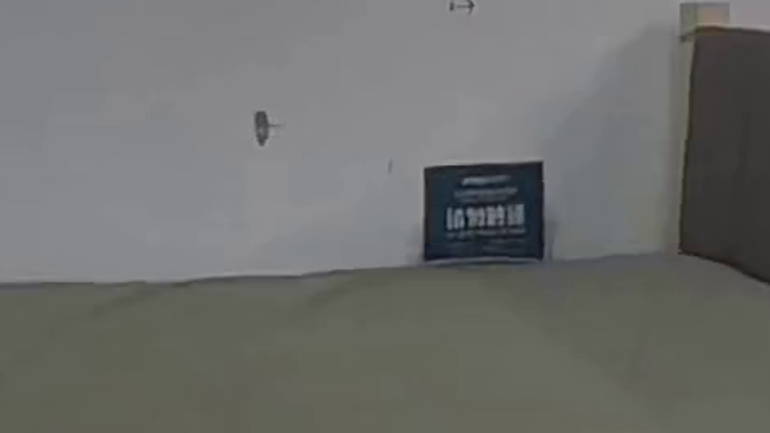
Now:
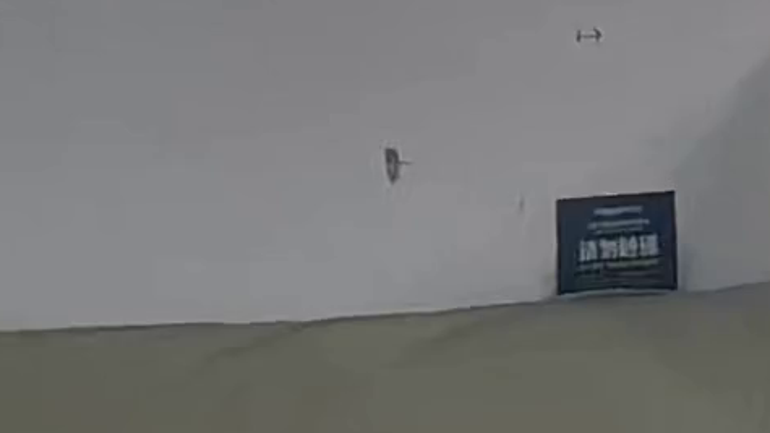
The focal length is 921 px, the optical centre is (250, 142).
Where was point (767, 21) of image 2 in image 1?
[640, 0]
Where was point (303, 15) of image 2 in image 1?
out of view
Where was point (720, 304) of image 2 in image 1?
[588, 273]
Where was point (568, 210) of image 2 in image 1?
[436, 177]
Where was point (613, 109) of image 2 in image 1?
[485, 80]
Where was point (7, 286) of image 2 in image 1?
out of view
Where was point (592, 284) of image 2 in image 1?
[460, 251]
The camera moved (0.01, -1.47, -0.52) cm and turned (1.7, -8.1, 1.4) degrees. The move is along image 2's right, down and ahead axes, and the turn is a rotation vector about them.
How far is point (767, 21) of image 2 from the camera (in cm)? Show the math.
Same point in image 1: (640, 0)
Lens distortion: too large to triangulate
Depth ≈ 114.8 cm
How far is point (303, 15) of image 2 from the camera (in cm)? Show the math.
Same point in image 1: out of view, so can't triangulate
Depth ≈ 114.5 cm
